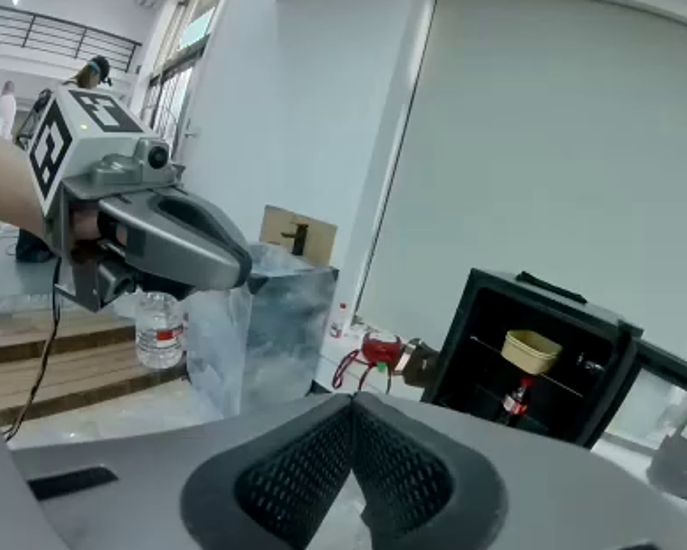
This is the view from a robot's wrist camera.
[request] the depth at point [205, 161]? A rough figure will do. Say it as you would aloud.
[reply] two hundred six centimetres
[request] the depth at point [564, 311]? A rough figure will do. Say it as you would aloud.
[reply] forty-five centimetres
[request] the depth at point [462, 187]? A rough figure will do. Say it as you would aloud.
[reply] one hundred twenty-two centimetres
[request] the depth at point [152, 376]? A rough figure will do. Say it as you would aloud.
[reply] one hundred twenty-one centimetres
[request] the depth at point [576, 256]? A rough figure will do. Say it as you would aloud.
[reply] ninety-seven centimetres
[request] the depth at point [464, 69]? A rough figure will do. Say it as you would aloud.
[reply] one hundred twelve centimetres
